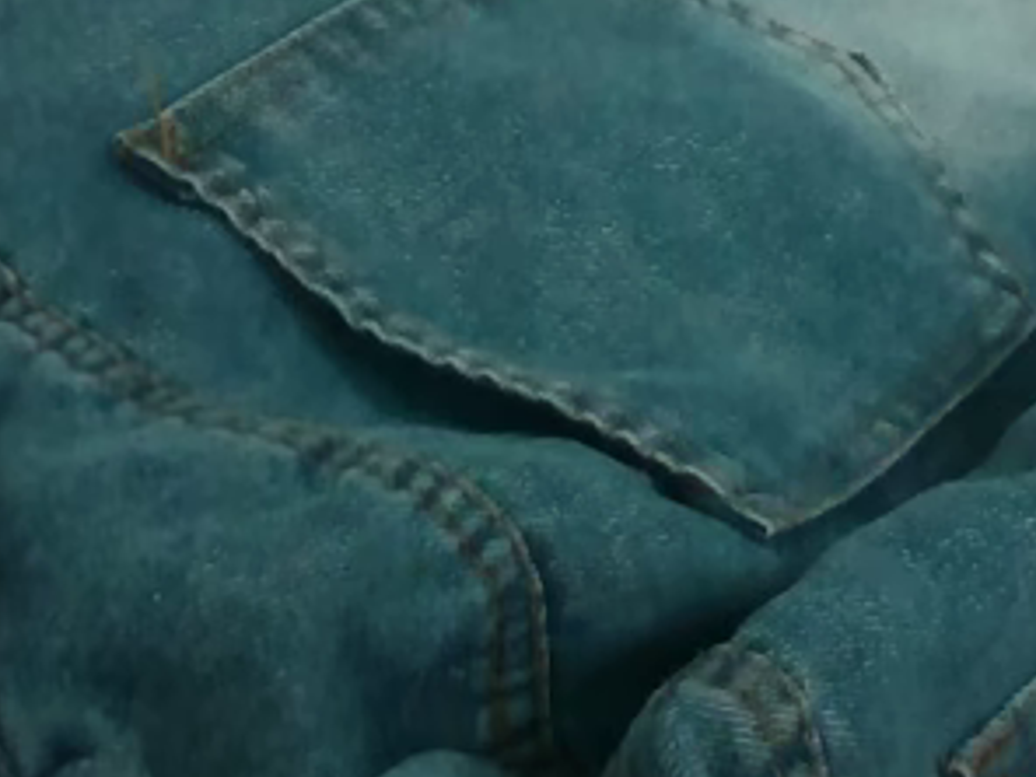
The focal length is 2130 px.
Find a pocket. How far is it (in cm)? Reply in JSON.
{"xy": [572, 180], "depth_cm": 33.3}
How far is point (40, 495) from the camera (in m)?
0.262
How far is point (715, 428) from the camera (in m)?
0.300
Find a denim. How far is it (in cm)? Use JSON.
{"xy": [547, 505], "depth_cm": 27.0}
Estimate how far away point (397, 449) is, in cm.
27.5
